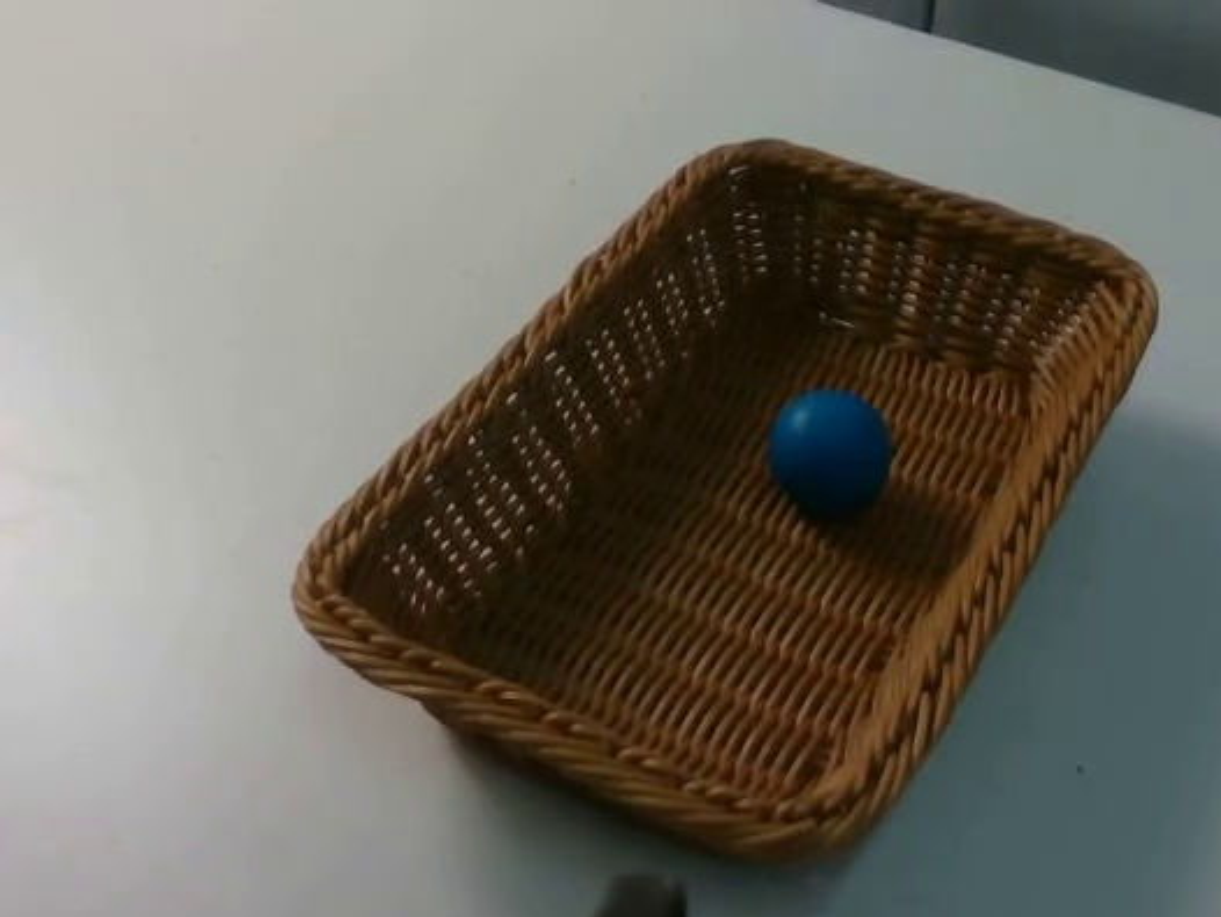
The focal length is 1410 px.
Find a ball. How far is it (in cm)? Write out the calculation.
Position in the image: (832, 449)
Edge pixels: (814, 515), (845, 391)
Size in the image = √((845 - 814)² + (515 - 391)²) = 128 px
Physical size ≈ 4.7 cm
Depth = focal length × physical size / size in the image = 1410 × 4.7 / 128 = 51.8 cm
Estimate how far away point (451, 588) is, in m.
0.490
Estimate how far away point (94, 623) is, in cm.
50.4
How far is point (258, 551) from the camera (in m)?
0.528
